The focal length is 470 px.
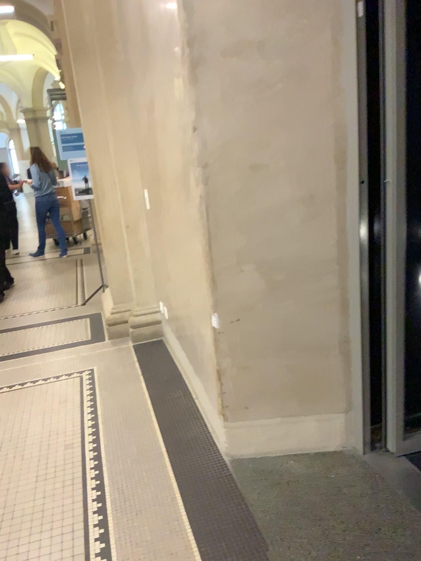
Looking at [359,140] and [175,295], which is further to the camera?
[175,295]

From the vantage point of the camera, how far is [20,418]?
2.87 meters

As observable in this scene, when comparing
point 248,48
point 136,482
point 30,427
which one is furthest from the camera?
point 30,427

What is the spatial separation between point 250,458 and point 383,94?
1.73m

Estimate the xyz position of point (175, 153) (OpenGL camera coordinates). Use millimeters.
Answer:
(-172, 599, -2230)

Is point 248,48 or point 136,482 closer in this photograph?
point 248,48

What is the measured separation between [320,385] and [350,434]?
1.01 feet

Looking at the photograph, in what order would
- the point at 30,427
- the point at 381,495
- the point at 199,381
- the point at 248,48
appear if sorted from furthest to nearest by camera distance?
the point at 30,427, the point at 199,381, the point at 381,495, the point at 248,48

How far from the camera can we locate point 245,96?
6.13ft

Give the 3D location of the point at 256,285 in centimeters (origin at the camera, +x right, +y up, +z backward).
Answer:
(20, -3, -208)

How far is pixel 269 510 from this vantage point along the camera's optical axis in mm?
1931

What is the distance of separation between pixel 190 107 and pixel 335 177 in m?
0.67

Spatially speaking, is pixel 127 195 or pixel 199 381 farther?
pixel 127 195

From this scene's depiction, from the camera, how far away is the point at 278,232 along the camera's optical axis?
202cm

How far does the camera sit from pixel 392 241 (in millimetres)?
1933

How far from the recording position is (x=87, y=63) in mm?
3512

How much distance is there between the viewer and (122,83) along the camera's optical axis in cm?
345

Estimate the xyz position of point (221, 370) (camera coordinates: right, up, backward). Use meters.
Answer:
(0.05, -0.43, -2.19)

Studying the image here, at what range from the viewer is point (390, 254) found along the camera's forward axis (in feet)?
6.40

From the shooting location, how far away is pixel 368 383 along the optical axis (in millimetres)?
2197

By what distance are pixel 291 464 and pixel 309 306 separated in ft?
2.50

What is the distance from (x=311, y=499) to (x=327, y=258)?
3.38ft

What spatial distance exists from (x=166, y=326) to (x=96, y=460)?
130cm
